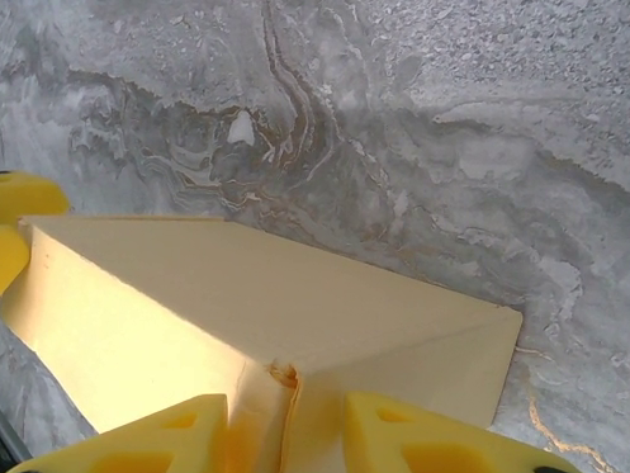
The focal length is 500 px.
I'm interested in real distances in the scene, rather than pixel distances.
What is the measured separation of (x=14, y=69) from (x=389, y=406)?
1.927 ft

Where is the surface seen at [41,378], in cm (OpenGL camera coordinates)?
(-23.5, -12.2, -41.0)

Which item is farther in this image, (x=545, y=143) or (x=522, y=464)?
(x=545, y=143)

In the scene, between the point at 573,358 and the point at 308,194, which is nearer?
the point at 573,358

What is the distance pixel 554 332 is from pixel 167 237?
0.14 metres

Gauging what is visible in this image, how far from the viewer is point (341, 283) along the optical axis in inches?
6.31

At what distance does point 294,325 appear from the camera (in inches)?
4.49

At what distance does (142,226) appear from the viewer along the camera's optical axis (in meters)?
0.20

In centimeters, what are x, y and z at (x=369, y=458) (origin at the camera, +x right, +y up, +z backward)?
(0.8, -3.1, -7.0)

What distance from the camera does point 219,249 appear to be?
0.18 m

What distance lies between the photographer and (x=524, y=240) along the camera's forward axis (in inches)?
6.37

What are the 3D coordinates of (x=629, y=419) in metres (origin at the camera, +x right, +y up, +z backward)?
(0.086, -0.050, -0.141)

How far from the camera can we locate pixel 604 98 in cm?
14.9

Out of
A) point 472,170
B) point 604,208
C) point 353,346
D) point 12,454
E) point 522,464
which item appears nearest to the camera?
point 522,464

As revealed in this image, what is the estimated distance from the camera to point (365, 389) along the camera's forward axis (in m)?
0.10

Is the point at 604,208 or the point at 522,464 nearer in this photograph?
the point at 522,464

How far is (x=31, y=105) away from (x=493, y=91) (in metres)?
0.46

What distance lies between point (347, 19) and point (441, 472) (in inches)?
7.47

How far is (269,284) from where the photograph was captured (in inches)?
5.79

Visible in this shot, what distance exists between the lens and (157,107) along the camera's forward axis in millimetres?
312

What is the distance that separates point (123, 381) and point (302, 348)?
0.06 metres

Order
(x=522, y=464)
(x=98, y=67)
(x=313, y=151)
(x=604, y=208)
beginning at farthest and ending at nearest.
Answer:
(x=98, y=67) → (x=313, y=151) → (x=604, y=208) → (x=522, y=464)

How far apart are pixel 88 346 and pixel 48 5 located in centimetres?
45.1
